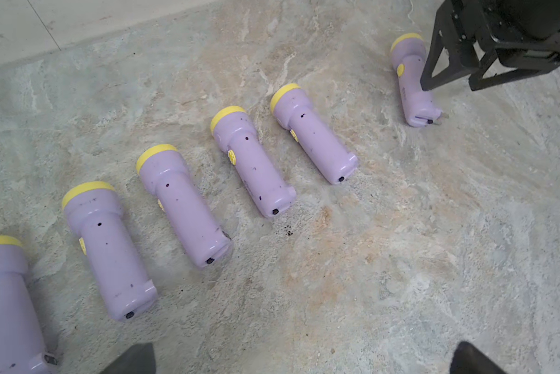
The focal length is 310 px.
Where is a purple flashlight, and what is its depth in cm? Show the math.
Position in the image: (91, 204)
Edges: (81, 184), (139, 312)
Size in pixels = √((139 - 81)² + (312 - 184)²) = 141 px
True size ≈ 12.2 cm
Distance from the camera = focal length · true size / size in pixels = 310 · 12.2 / 141 = 26.8 cm
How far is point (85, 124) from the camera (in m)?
0.371
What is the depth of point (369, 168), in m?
0.359
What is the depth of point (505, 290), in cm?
29.8
